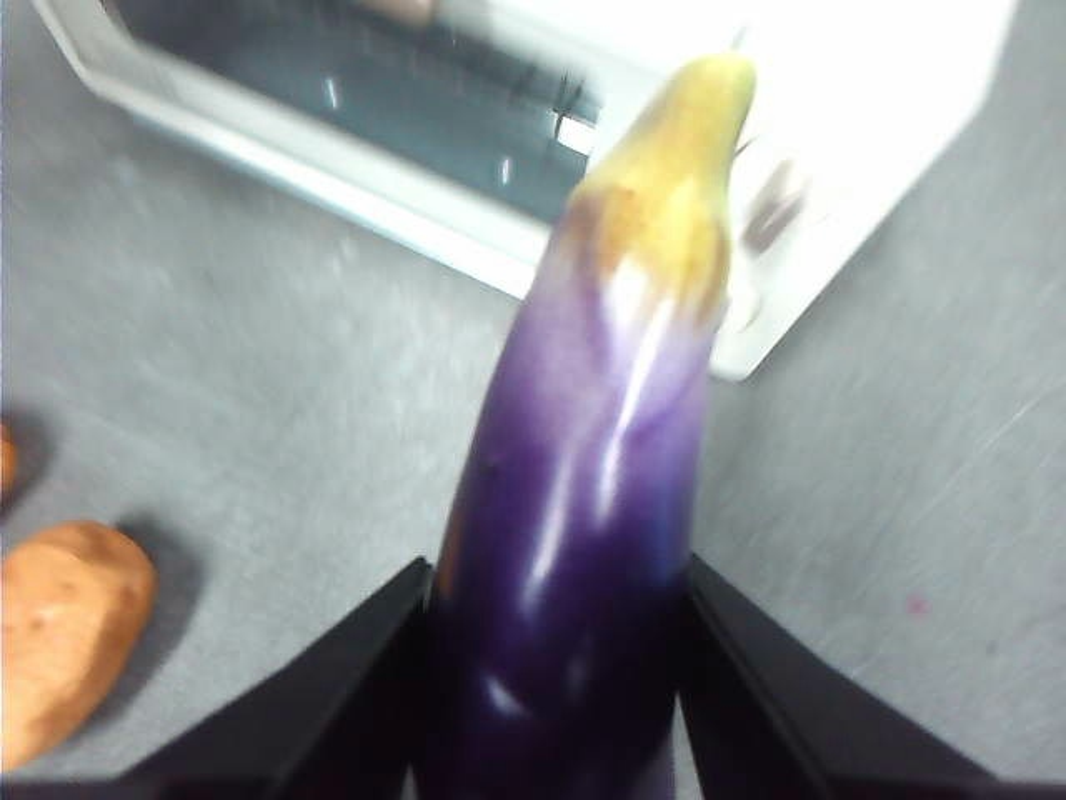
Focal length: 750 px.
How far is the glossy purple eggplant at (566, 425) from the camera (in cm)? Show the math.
Physical size ~ 2.8 cm
Endpoints: (480, 414), (698, 444)
Size in the image = sqrt((698 - 480)**2 + (444 - 414)**2) = 220 px
Distance from the camera = focal length * physical size / size in the image = 750 * 2.8 / 220 = 9.5 cm
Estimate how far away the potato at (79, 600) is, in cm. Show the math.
Physical size ~ 7.6 cm
Endpoints: (79, 520), (79, 729)
Size in the image = 729 - 520 = 209 px
Distance from the camera = focal length * physical size / size in the image = 750 * 7.6 / 209 = 27.3 cm
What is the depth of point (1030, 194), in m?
0.450
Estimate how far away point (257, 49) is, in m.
0.378
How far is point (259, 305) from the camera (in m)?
0.369
